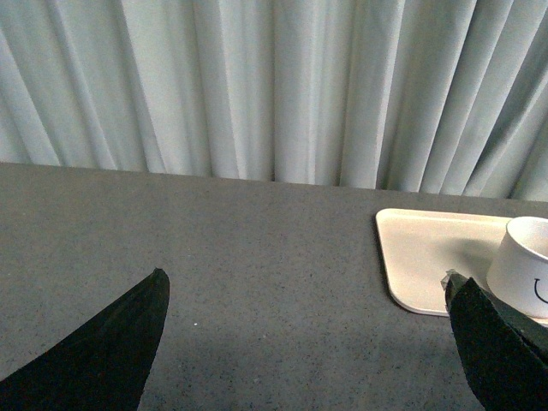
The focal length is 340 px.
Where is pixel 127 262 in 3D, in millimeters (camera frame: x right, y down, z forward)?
(-205, 73, 476)

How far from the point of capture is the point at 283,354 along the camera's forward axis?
35.1 centimetres

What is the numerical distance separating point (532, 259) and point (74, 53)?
2.404 ft

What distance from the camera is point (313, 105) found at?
0.605 m

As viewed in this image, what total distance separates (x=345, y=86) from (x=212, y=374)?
1.619 feet

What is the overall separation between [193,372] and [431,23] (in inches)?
22.44

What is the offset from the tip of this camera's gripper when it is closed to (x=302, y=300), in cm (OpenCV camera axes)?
(2.6, 8.9, 31.6)

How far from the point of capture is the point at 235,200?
64.0cm

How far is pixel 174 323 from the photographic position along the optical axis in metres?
0.383

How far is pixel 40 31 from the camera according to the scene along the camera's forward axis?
591 millimetres

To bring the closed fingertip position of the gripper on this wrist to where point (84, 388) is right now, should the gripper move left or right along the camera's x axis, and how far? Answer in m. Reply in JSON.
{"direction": "left", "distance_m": 0.045}

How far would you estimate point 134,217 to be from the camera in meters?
0.581

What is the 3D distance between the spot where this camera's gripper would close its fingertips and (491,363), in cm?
5.0

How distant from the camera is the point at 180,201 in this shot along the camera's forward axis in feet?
2.071

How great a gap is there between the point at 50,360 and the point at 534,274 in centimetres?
44.5

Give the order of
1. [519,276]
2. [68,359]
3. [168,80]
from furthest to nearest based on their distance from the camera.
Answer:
[168,80] → [519,276] → [68,359]

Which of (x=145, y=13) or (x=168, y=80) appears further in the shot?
(x=168, y=80)

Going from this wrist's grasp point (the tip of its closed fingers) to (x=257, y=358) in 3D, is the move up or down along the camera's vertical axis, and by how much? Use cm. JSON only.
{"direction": "down", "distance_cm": 12.9}

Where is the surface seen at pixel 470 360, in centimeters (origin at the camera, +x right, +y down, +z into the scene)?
(5.1, 3.9, 8.7)

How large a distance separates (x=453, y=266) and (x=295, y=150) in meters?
0.334

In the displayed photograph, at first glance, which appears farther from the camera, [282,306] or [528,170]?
[528,170]

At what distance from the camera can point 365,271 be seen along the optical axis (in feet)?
1.533

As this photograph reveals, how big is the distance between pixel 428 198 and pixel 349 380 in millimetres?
446

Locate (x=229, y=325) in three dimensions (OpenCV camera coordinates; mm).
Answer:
(-50, 129, 382)

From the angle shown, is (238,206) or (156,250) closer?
(156,250)

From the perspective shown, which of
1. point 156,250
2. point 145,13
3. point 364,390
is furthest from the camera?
point 145,13

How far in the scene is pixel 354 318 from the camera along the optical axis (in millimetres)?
394
